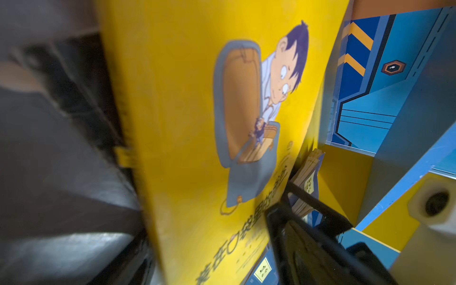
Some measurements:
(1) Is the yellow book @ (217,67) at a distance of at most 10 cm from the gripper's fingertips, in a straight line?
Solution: yes
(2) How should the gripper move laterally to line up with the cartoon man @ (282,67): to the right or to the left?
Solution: right
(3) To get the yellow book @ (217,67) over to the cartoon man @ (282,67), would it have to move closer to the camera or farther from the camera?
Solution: farther
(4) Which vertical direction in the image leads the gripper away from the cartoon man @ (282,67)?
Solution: down
